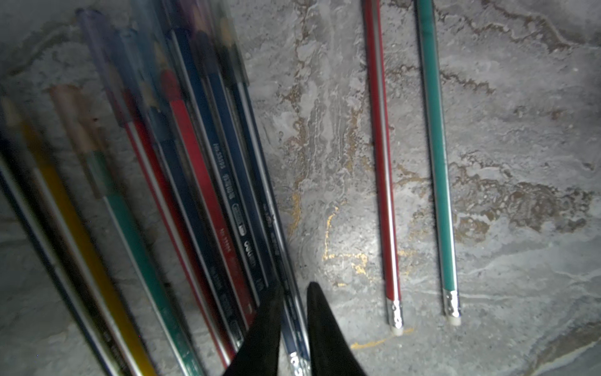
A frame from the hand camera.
* **TCP to the bare red pencil located at <372, 12> along tool axis:** 71 mm
* **L/R of the bare red pencil located at <372, 12> w.r.t. gripper:** right
